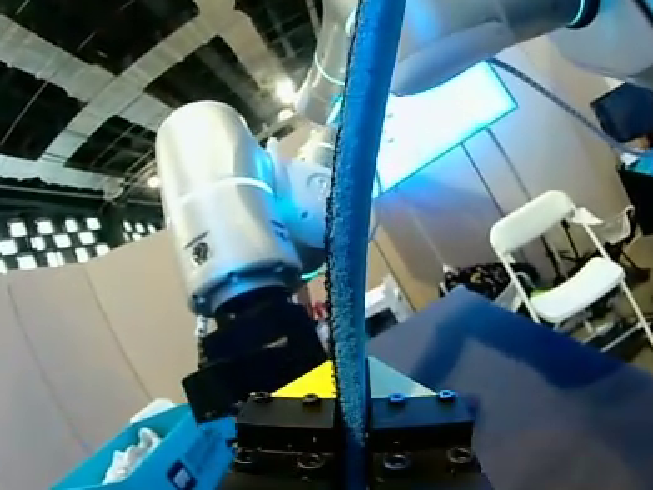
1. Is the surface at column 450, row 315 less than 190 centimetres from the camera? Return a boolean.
True
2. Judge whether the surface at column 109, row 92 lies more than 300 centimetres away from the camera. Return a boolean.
True
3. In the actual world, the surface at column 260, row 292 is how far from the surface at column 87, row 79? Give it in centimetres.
Somewhere around 500 centimetres.
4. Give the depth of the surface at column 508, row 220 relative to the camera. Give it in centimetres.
I'd say 140 centimetres.
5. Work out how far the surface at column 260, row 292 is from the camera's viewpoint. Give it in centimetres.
Close to 24 centimetres.
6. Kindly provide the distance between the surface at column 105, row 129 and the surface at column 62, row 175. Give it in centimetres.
approx 120 centimetres
